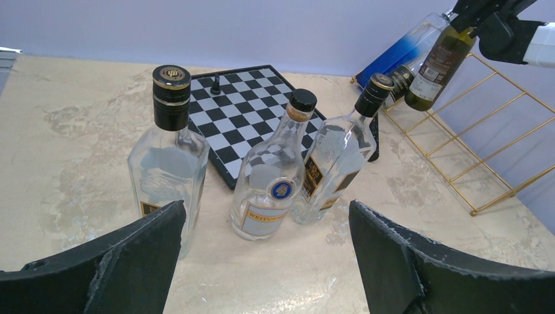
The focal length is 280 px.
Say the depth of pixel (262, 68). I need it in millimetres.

Its depth is about 766 millimetres.

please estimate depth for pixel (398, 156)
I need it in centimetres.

I'd say 70.5 centimetres.

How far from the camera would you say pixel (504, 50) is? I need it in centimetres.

Depth: 41.0 centimetres.

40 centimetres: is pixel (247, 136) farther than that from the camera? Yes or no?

yes

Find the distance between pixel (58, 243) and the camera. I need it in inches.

14.5 inches or so.

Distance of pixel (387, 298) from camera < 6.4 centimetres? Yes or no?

no

